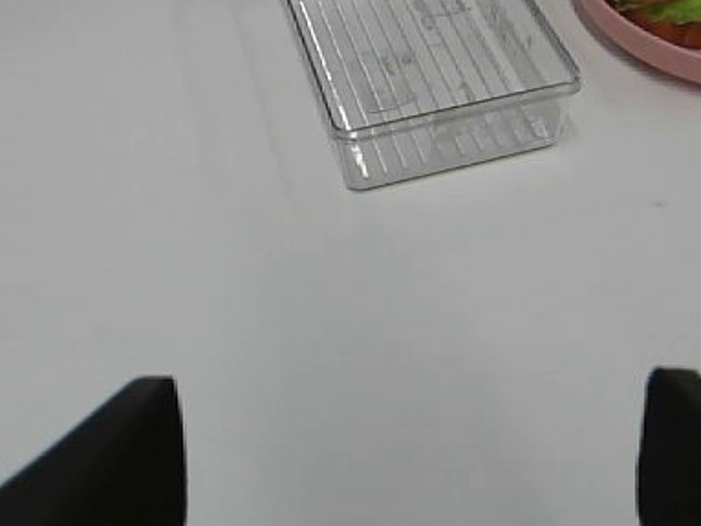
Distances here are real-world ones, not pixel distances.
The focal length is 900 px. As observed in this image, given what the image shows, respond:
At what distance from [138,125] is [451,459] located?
0.262 meters

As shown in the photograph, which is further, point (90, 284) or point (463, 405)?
point (90, 284)

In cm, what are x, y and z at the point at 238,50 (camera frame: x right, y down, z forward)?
(-6.8, -13.0, 55.0)

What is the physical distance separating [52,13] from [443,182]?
0.283 meters

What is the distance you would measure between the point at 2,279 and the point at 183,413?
4.83 inches

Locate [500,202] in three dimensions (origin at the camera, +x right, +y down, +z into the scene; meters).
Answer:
(0.079, -0.032, 0.468)

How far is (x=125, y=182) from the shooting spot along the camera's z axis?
49.0 centimetres

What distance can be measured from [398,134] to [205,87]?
14.2 centimetres

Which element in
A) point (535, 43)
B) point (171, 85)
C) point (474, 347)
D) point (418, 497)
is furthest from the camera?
point (171, 85)

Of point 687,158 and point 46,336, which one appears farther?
point 687,158

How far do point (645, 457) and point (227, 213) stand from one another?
373mm

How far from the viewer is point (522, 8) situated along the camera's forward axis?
50.1 centimetres

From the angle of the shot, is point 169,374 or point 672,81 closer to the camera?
point 169,374

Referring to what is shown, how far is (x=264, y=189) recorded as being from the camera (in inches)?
18.98

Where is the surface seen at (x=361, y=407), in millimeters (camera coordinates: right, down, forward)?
(5, 63, 402)

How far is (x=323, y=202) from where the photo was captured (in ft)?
1.555

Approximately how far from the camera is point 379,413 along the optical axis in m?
0.399

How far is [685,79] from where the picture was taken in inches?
20.34

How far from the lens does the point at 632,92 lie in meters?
0.513

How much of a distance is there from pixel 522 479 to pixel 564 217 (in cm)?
14.5

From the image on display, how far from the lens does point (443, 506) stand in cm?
37.3

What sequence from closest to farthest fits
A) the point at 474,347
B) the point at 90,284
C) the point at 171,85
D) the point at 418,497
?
the point at 418,497 < the point at 474,347 < the point at 90,284 < the point at 171,85

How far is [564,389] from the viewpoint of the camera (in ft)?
1.316
